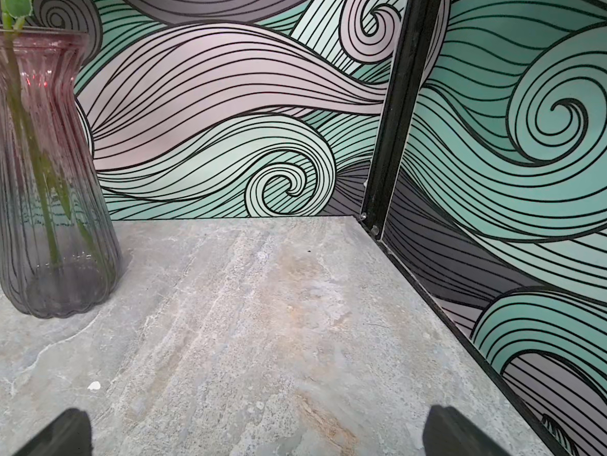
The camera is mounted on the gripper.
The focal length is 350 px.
Query: How far off is the point at <10, 366> from whoever took this picture in cm? Digits only.
Result: 23.9
Query: Find the depth of the point at <554, 215>. I need it in cm. Digits only.
Result: 32.8
Query: what is distance of the point at <427, 306> to the camera
I need it in cm. Digits only.
Result: 41.6
Query: Estimate the camera's range to the point at <70, 57>. I need it in cm. Digits only.
Result: 24.2
Query: How far from the camera would you say the point at <327, 373> is in cm? Digits only.
Result: 30.0
